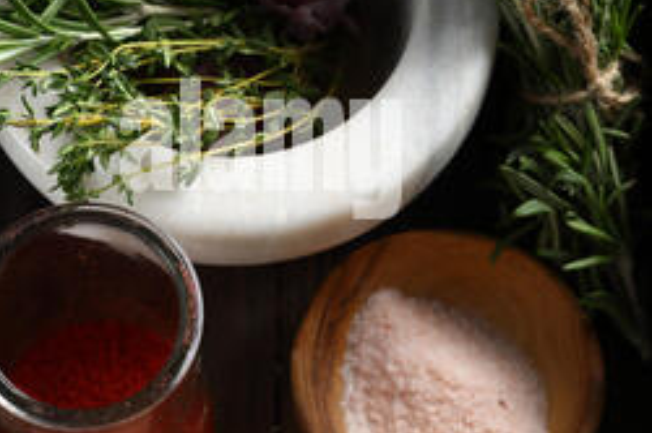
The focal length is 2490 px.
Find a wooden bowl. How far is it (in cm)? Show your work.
Position in the image: (475, 296)
Endpoints: (301, 327), (598, 345)
Span in the image = √((598 - 301)² + (345 - 327)²) = 298 px
Actual span ≈ 8.5 cm
Distance = focal length × actual span / span in the image = 2490 × 8.5 / 298 = 71.0 cm
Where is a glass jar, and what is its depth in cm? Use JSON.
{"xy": [89, 345], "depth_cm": 69.1}
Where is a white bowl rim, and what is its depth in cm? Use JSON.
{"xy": [298, 209], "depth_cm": 66.2}
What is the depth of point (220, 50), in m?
0.683
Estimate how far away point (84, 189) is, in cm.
66.0
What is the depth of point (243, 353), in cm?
72.6
